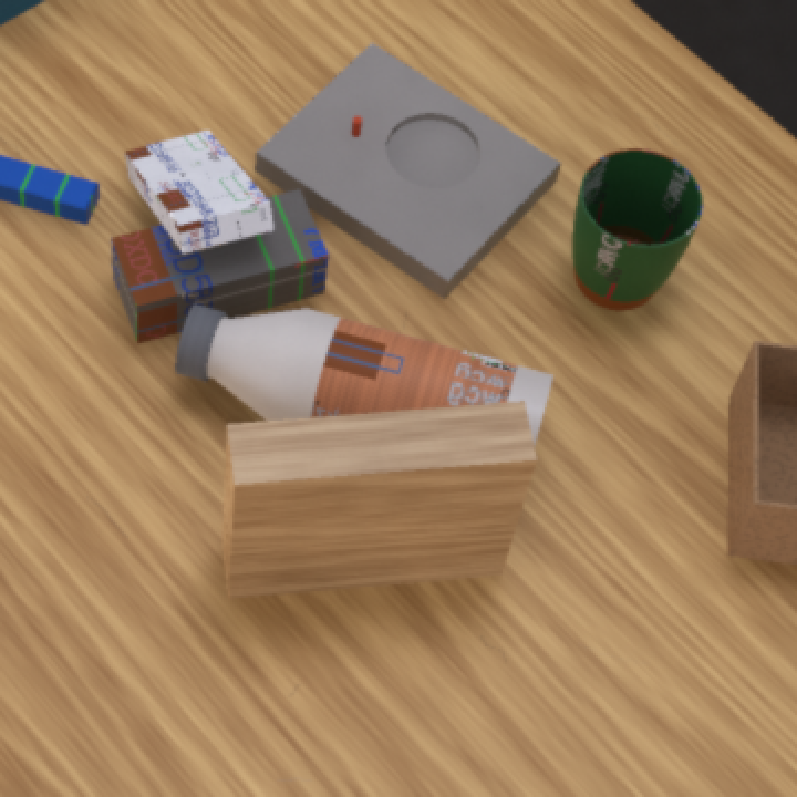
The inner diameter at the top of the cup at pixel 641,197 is 49 millimetres.
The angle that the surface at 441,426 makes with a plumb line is 90°.
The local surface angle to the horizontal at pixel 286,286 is 90°.
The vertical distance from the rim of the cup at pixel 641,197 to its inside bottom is 53 millimetres.
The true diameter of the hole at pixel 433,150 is 43 millimetres.
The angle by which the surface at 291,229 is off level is 0°.
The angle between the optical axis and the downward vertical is 32°.
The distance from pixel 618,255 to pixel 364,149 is 134 millimetres.
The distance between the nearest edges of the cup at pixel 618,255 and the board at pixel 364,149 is 28 millimetres.
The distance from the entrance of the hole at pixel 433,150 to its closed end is 5 millimetres.
